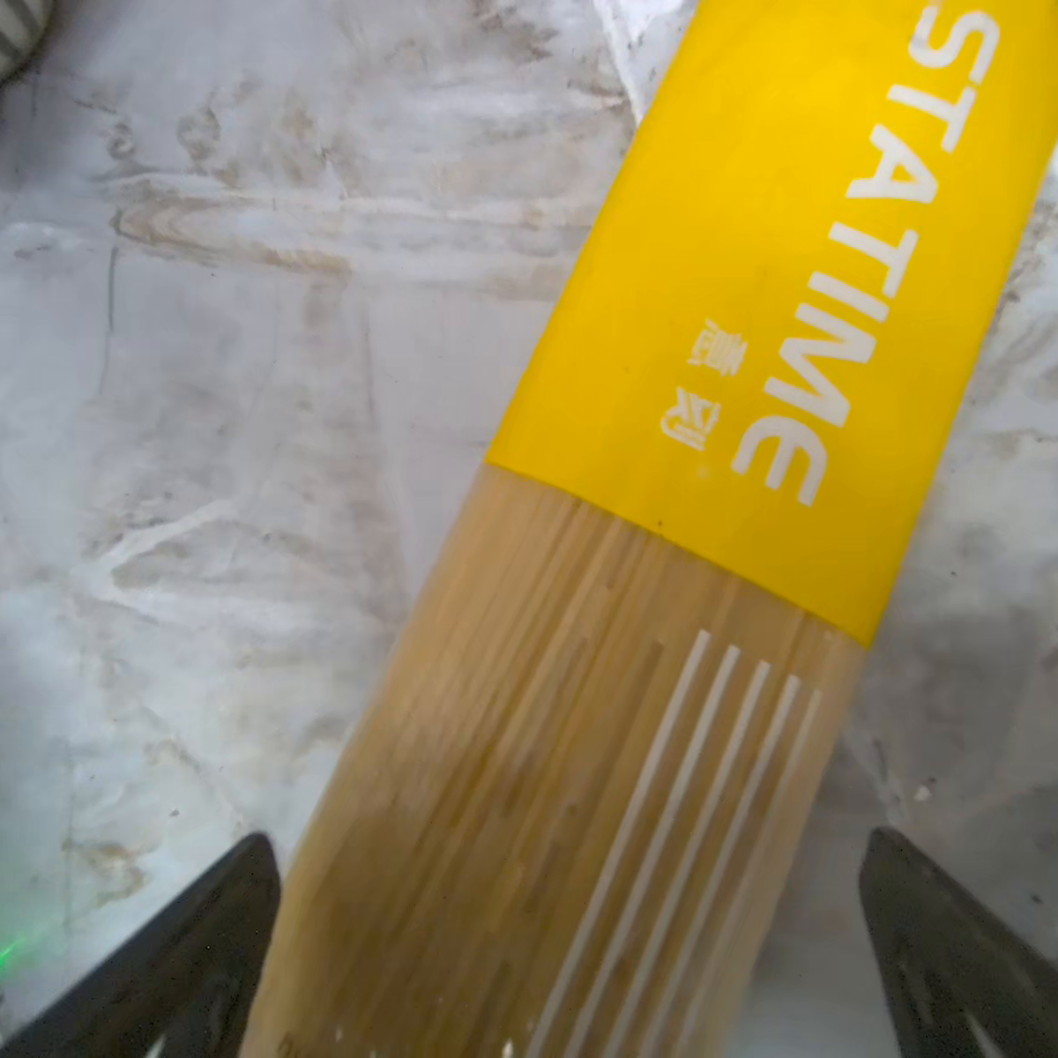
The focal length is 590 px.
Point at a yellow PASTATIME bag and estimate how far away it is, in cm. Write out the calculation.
Pixel: (745, 383)
Endpoints: (627, 157), (989, 323)
Span in the image = sqrt((989 - 627)^2 + (323 - 157)^2) = 398 px
Real span: about 7.9 cm
Depth = focal length * real span / span in the image = 590 * 7.9 / 398 = 11.7 cm
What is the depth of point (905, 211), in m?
0.11
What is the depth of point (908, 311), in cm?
10.6
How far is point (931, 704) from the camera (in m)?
0.12
